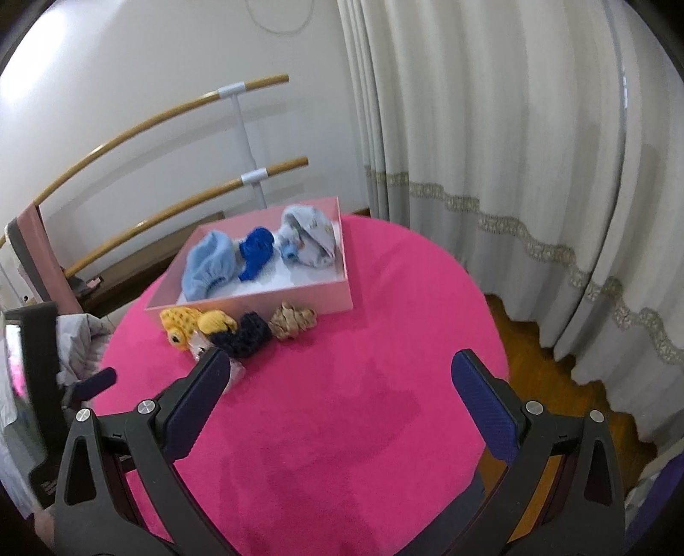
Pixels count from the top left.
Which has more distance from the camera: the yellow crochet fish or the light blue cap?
That would be the light blue cap.
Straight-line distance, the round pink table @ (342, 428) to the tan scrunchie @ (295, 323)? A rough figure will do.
About 118 mm apart.
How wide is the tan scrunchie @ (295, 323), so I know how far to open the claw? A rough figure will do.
49 mm wide.
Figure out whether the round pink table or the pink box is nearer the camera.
The round pink table, I think.
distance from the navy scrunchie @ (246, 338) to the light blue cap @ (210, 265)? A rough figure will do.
Straight line: 149 mm.
